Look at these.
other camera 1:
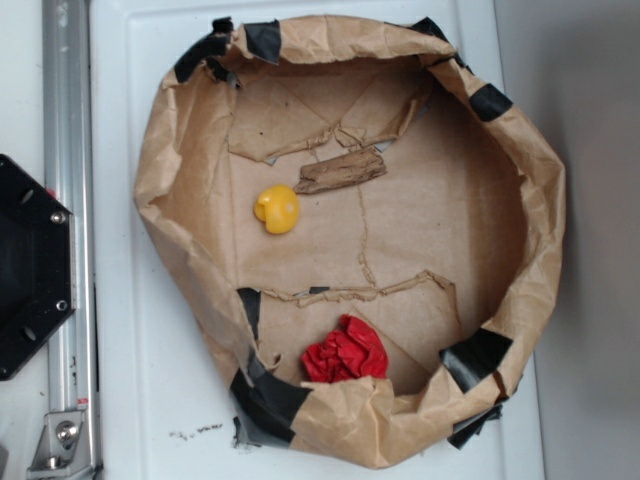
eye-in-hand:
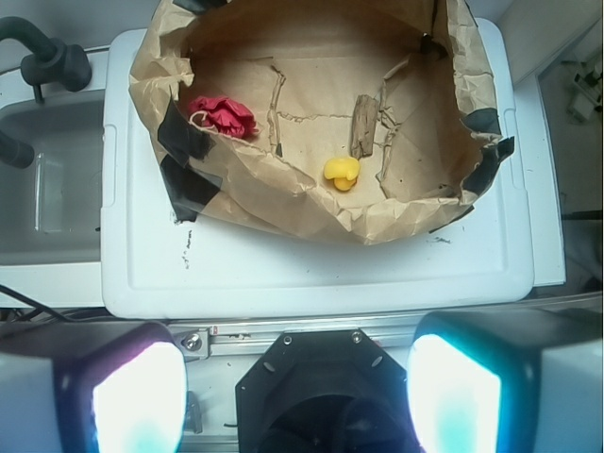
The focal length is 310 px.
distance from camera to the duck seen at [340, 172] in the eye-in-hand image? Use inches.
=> 11.1 inches
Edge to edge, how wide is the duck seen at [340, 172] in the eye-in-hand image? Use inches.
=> 1.3 inches
